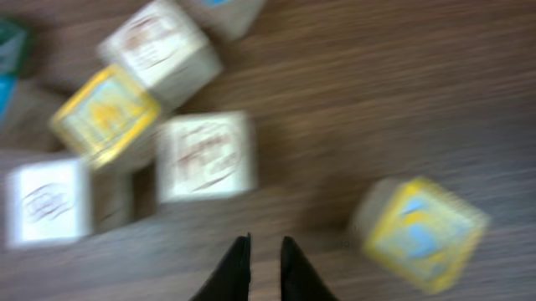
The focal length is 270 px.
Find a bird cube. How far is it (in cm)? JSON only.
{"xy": [105, 122], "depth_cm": 10.6}
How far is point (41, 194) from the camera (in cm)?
10.3
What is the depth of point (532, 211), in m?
0.122
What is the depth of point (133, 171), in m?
0.133
